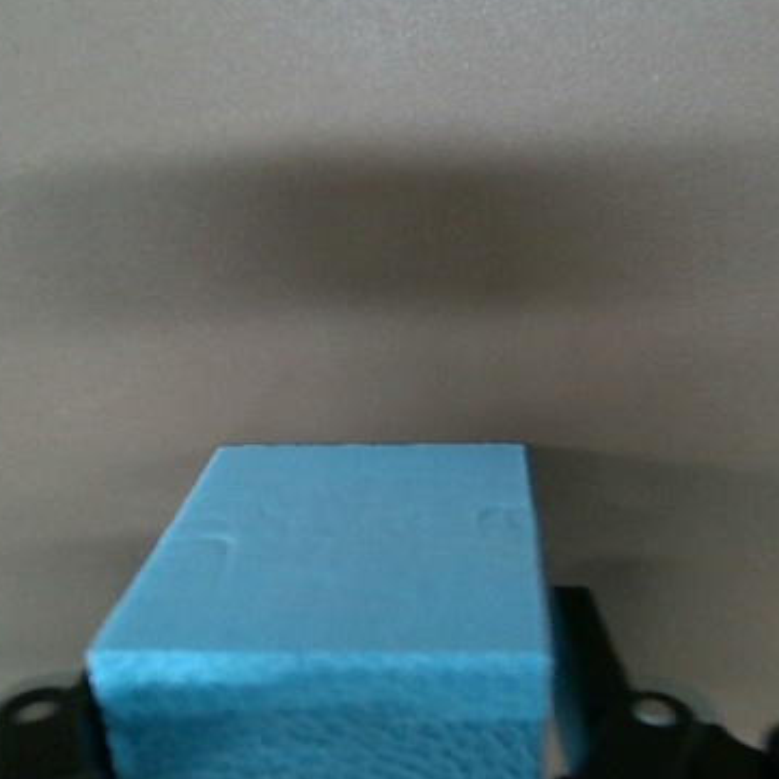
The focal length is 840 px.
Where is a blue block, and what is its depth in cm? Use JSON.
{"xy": [326, 646], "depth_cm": 10.4}
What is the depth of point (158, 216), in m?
0.15
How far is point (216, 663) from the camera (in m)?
0.10
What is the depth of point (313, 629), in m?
0.11
